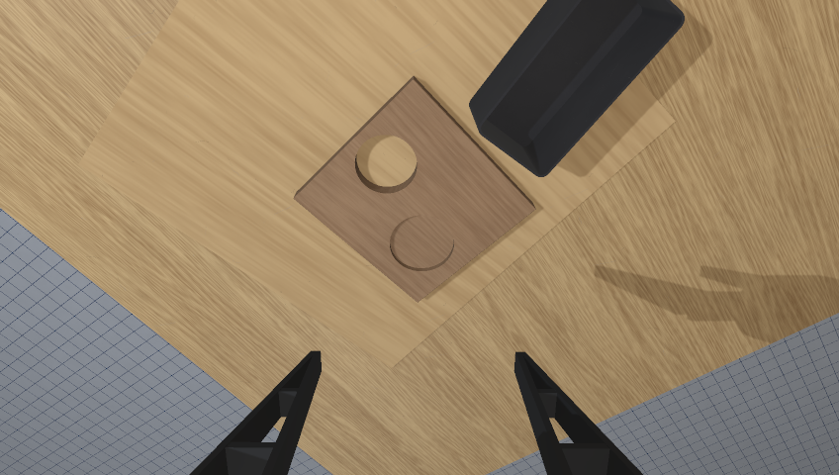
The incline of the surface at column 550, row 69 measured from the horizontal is 0 deg.
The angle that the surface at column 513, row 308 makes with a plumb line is 90 deg.
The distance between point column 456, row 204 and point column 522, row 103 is 3 inches.
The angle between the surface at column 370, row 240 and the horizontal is 0 deg.
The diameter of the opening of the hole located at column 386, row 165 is 2 inches.
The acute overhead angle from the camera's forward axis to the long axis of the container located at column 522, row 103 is 38 deg.
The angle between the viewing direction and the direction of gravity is 29 deg.
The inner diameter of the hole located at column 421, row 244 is 2 inches.
